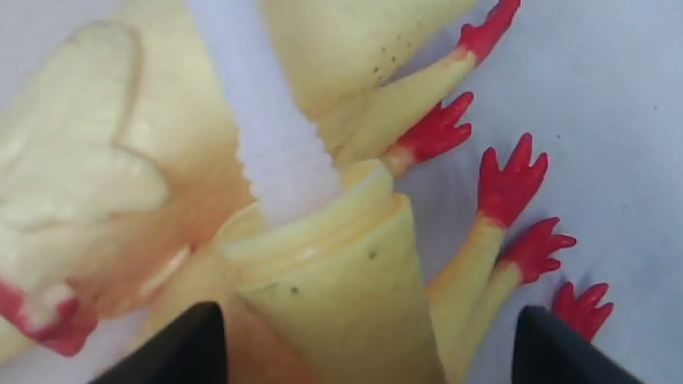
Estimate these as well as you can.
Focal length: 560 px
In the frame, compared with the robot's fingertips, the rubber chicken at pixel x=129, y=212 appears higher.
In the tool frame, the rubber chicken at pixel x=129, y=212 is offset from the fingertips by 5.4 centimetres left, 2.4 centimetres up and 1.5 centimetres forward.
